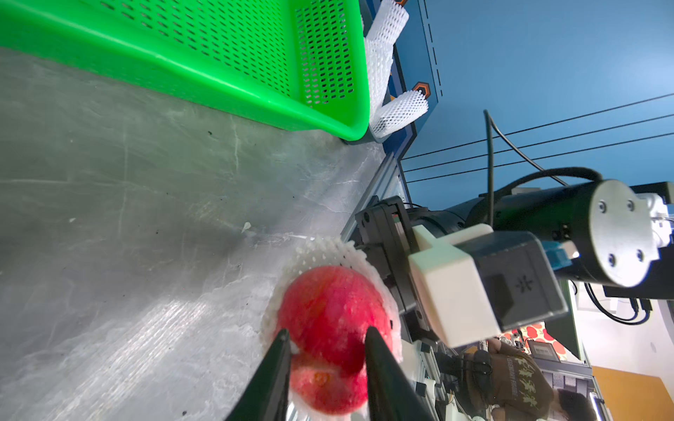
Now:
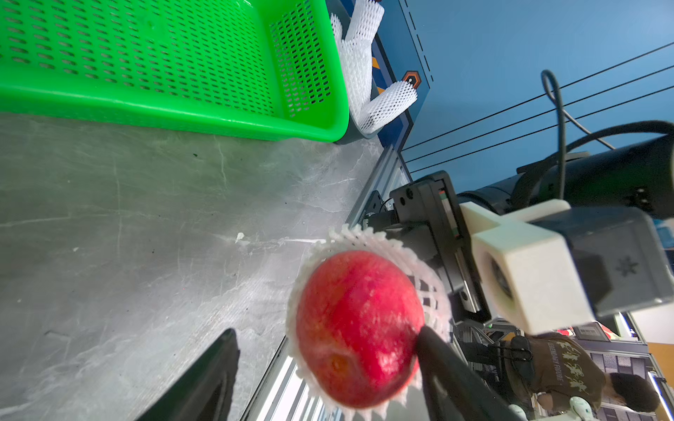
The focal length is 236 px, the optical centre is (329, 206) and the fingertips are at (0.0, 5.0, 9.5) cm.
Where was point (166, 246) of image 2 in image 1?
[172, 227]
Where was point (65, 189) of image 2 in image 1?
[67, 150]
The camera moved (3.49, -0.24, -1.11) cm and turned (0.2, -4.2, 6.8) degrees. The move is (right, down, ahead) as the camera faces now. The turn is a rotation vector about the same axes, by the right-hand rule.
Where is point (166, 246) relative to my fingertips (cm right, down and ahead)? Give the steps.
Match in image 1: (172, 227)
Lens distortion: small
Corrected for the turn = (172, 227) rotated by (-0.2, 4.2, -6.8) degrees = (199, 244)
Disparity in x = 199 − 166 = 33 px
Pixels from centre = 199 − 329 = -130 px
Depth = (focal length × move right − pixels from centre × move ahead) / disparity = (236 × 3.49 − (-130) × (-1.11)) / 33 = (823.64 − 144.3) / 33 = 679.34 / 33 = 20.6 cm
Right of the camera ≈ -14.2 cm
Down from the camera ≈ 3.2 cm
Offset = (right, down, depth) − fingertips = (-14.2, 3.2, 20.6) − (0.0, 5.0, 9.5) = (-14.2, -1.8, 11.1) cm
If I closed now, would that point be between the fingertips? no
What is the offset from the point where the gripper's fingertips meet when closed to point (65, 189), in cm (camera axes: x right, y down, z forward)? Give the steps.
Match in image 1: (67, 150)
Lens distortion: small
Corrected for the turn = (67, 150) rotated by (-0.2, 4.2, -6.8) degrees = (99, 183)
Disparity in x = 99 − 65 = 34 px
Pixels from centre = 99 − 329 = -230 px
Depth = (focal length × move right − pixels from centre × move ahead) / disparity = (236 × 3.49 − (-230) × (-1.11)) / 34 = (823.64 − 255.3) / 34 = 568.34 / 34 = 16.7 cm
Right of the camera = (x − centre x) × depth / focal length = (65 − 329) × 16.7 / 236 = -18.7 cm
Down from the camera = (y − centre y) × depth / focal length = (189 − 206) × 16.7 / 236 = -1.2 cm
Offset = (right, down, depth) − fingertips = (-18.7, -1.2, 16.7) − (0.0, 5.0, 9.5) = (-18.7, -6.2, 7.2) cm
If I closed now, would that point be between the fingertips? no
